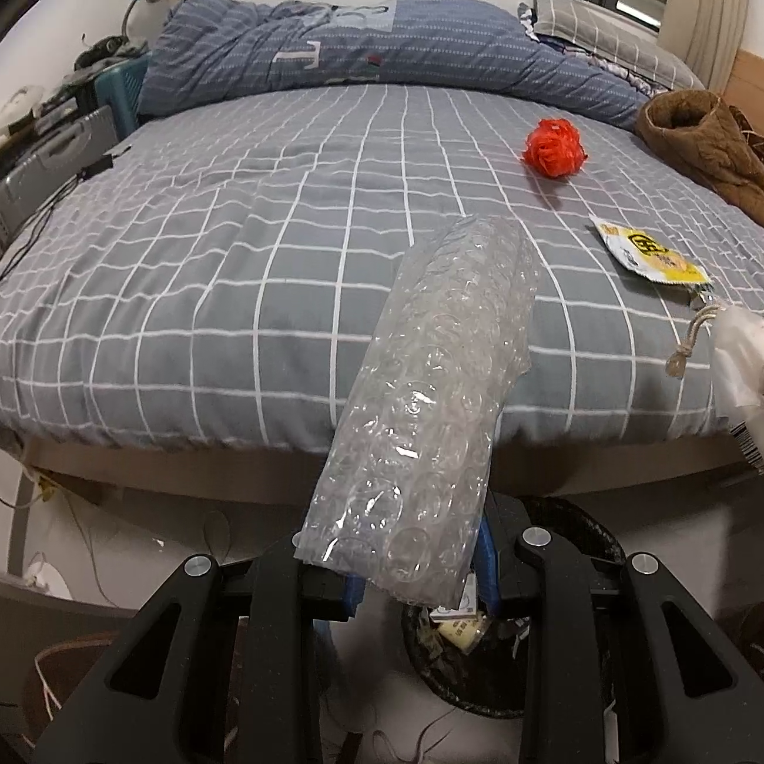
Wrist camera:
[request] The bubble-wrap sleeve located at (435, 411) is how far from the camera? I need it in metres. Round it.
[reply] That's 0.08 m.
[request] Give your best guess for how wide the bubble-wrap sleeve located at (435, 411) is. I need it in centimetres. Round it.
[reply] Somewhere near 4 cm.
